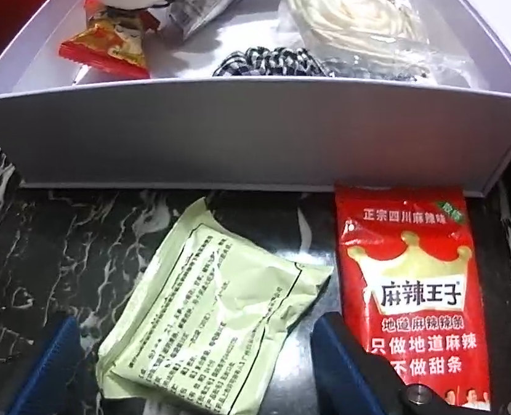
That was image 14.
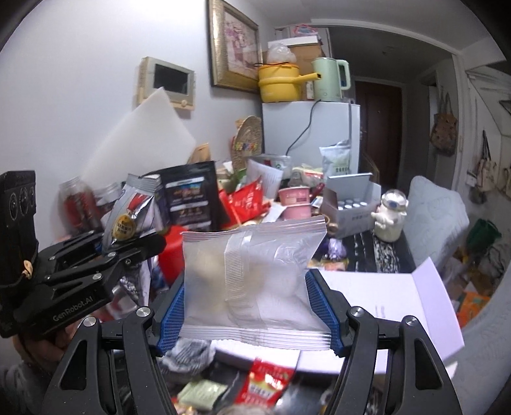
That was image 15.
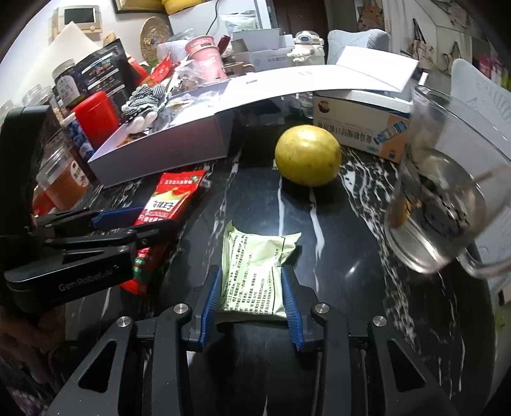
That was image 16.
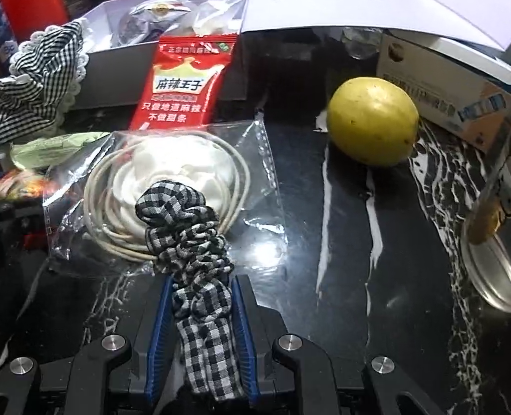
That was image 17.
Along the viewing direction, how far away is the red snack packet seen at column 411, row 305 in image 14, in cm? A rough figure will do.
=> The camera is 12 centimeters from the red snack packet seen at column 411, row 305 in image 14.
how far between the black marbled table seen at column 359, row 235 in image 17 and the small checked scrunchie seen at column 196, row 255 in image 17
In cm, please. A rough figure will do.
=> Around 9 centimeters, point to point.
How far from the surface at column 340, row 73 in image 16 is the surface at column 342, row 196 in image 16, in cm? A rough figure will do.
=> That's roughly 21 centimeters.
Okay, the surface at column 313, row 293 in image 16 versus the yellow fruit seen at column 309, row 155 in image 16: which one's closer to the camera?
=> The surface at column 313, row 293 in image 16 is closer to the camera.
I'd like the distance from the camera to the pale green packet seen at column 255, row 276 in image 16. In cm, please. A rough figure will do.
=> It's roughly 12 centimeters from the lens.
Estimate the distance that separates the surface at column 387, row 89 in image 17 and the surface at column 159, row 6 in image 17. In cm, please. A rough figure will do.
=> Best guess: 29 centimeters.
